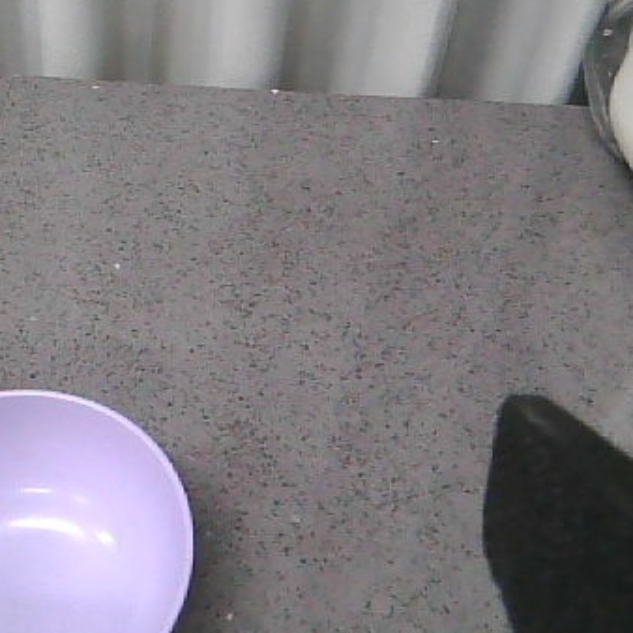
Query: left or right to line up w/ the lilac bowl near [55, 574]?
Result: left
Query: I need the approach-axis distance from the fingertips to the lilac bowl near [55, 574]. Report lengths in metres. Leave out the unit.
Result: 0.20
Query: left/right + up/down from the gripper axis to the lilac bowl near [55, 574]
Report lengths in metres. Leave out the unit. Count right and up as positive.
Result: -0.06, -0.19
